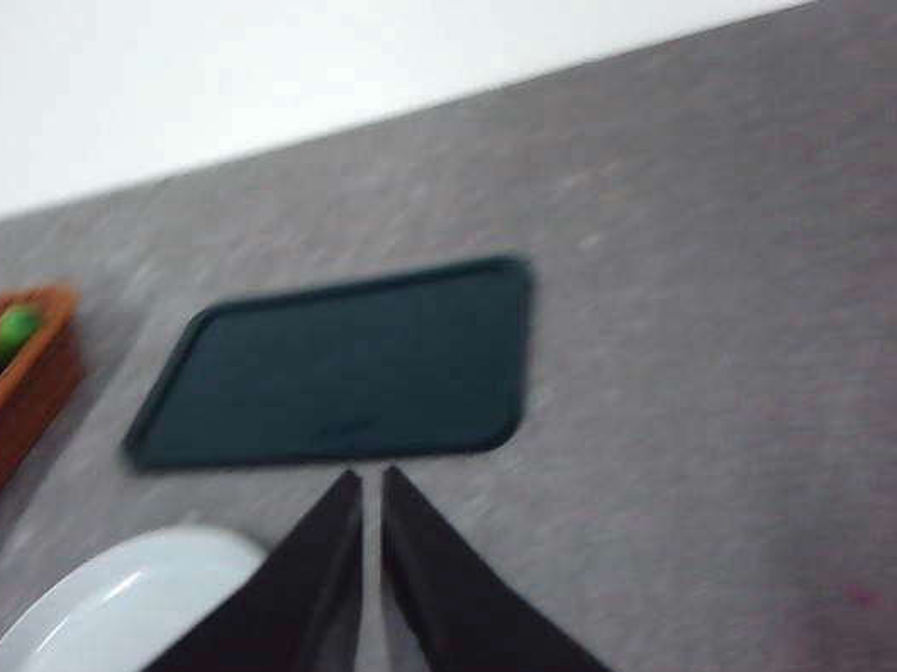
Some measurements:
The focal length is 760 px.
Along the gripper's forward direction, how far do the fingertips have left to the black tray near [338, 365]? -> The black tray near [338, 365]: 33.9 cm.
Along the tool's pointing axis, how far past the tip is the white plate near [107, 627]? -> That'd be 20.8 cm.
What would it take, sideways and vertically, for the arm to point at the white plate near [107, 627]? -> Correction is 13.5 cm left and 22.5 cm down.
Would a move to the left bring the gripper in line with the black tray near [338, 365]? -> Yes
